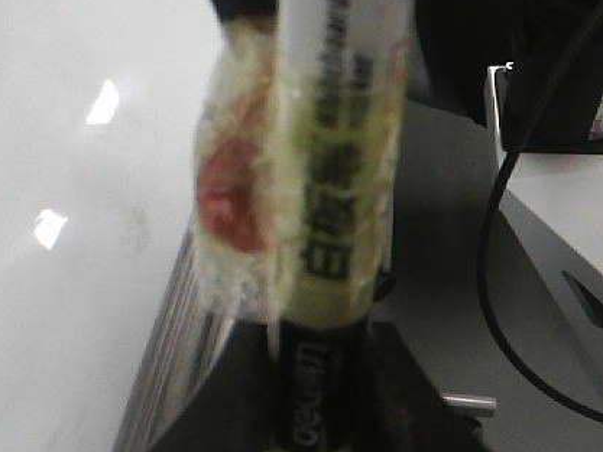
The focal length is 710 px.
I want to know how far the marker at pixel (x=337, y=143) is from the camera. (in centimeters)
8.3 cm
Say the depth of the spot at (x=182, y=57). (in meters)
0.320 m
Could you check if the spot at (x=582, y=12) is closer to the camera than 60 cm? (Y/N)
Y
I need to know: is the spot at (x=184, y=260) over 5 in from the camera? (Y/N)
Y
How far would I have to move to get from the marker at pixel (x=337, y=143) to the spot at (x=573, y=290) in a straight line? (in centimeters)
40.0 cm
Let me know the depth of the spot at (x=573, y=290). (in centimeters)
44.5 cm
